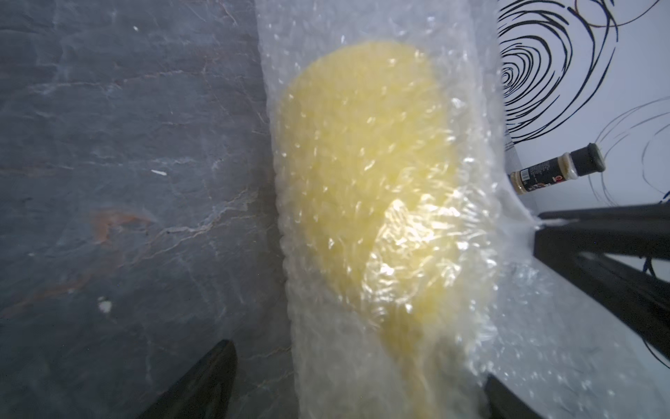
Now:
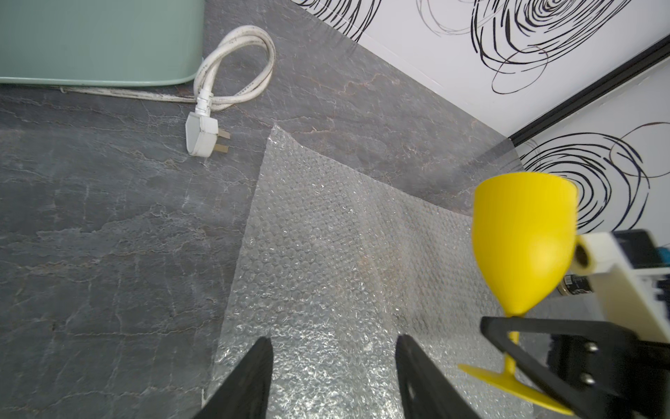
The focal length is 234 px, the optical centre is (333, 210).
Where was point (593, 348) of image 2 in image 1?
out of view
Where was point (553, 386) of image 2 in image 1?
moved
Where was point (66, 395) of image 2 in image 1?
out of view
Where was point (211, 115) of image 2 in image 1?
out of view
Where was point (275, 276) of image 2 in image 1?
out of view
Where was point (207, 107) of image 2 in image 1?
out of view
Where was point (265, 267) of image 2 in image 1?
out of view
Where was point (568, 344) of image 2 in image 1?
moved
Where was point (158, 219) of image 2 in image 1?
out of view
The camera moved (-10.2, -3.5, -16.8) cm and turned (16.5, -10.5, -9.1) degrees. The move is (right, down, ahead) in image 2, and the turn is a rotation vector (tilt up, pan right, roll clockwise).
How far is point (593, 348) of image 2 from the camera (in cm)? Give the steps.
Match in image 1: out of view, so can't triangulate
Depth by eye ≈ 17.9 cm
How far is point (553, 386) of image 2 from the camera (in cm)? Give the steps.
Match in image 1: it moved, so can't triangulate
Depth by eye ≈ 17.6 cm
